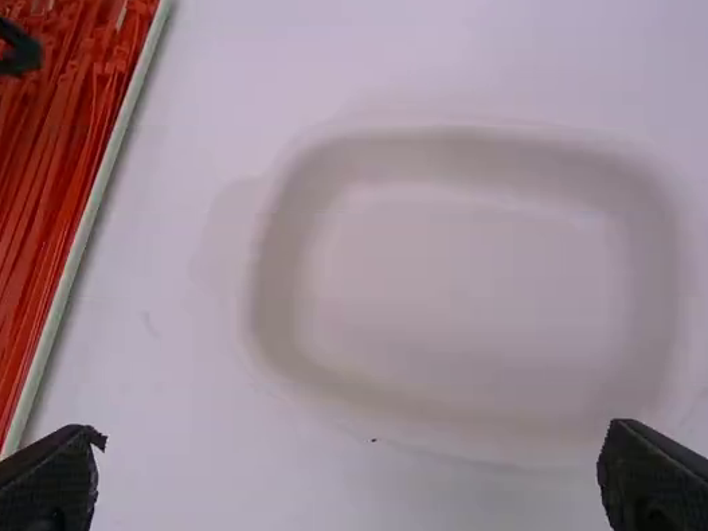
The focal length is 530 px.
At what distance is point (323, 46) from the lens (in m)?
0.326

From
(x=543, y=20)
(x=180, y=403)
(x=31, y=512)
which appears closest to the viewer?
(x=31, y=512)

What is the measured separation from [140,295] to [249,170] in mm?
96

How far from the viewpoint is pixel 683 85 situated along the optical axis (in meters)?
0.270

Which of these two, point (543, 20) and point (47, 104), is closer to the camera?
point (543, 20)

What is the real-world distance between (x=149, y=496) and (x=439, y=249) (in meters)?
0.194

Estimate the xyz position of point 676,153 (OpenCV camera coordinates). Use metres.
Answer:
(0.160, -0.055, 0.260)

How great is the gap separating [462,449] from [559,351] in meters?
0.070

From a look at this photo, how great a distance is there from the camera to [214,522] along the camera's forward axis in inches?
10.09

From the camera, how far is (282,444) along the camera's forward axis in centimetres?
26.0

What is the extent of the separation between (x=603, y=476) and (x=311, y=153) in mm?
202

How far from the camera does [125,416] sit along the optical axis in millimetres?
282

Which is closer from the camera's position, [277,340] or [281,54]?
[277,340]

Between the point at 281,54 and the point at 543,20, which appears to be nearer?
the point at 543,20

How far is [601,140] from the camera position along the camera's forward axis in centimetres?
23.4

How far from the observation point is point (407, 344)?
25.8 cm

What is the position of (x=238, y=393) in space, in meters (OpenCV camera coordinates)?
(-0.060, 0.066, 0.273)

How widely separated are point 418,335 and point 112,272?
0.185 m

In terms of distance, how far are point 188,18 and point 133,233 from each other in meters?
0.158

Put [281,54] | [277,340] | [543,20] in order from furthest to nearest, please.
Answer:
[281,54] → [543,20] → [277,340]

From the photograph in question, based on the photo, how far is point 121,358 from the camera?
293 millimetres

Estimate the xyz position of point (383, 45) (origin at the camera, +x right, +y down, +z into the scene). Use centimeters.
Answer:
(1.8, -13.3, 31.7)

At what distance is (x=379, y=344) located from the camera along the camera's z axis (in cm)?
26.1
